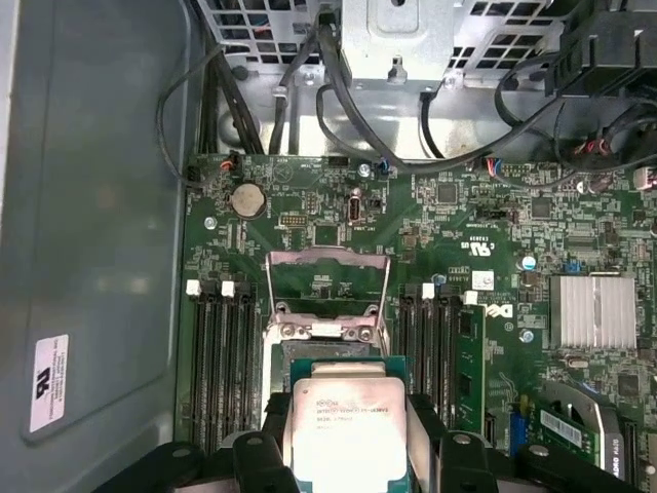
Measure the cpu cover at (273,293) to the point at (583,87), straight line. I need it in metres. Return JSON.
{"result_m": 0.20}
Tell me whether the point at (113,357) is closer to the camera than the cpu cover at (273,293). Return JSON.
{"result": true}
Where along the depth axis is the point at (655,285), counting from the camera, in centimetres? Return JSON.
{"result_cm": 24}
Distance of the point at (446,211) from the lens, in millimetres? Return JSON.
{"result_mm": 251}
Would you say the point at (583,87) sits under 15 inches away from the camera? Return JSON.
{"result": true}
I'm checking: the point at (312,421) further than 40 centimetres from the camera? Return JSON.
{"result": false}
